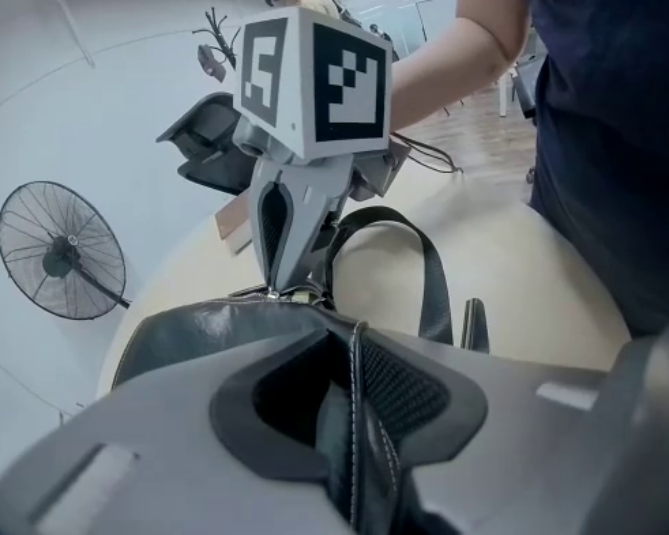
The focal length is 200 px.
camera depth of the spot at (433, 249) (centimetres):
22.2
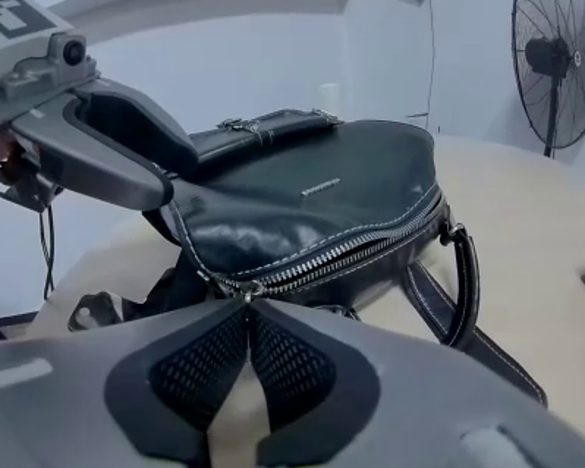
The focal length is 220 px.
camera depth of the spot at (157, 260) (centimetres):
25.0
